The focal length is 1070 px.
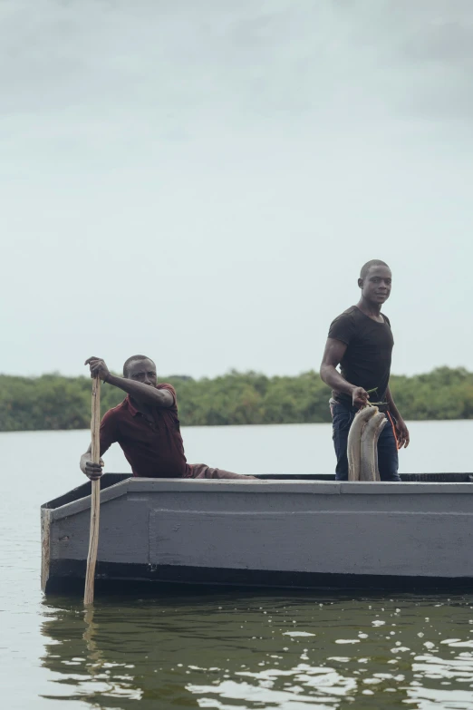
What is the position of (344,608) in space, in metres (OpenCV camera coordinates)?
(0.75, 1.75, 7.38)

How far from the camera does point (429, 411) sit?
2975 inches

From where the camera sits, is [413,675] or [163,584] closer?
[413,675]

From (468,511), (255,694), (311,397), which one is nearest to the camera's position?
(255,694)

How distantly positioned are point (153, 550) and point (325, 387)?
61.7 metres

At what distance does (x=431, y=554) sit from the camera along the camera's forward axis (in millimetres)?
7492

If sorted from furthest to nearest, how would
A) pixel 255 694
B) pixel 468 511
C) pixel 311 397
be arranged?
pixel 311 397, pixel 468 511, pixel 255 694

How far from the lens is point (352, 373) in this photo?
8.05 metres

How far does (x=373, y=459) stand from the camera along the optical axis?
7.83 m

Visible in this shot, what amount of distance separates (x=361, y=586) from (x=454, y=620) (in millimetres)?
862

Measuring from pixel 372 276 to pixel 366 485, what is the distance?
63.1 inches

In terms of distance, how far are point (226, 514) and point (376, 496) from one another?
1.07 metres

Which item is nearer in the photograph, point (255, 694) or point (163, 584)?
point (255, 694)

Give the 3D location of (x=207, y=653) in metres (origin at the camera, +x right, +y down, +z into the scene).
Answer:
(-0.17, 1.74, 6.24)

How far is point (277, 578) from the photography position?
772 centimetres

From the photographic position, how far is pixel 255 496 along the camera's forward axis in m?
7.54

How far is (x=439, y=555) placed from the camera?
24.6ft

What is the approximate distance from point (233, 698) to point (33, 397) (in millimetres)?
61615

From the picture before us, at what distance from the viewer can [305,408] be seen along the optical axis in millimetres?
72875

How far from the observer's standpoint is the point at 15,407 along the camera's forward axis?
65.8 m

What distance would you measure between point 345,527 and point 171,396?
5.14 ft

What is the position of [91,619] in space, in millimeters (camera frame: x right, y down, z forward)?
(-990, 1812, 7324)
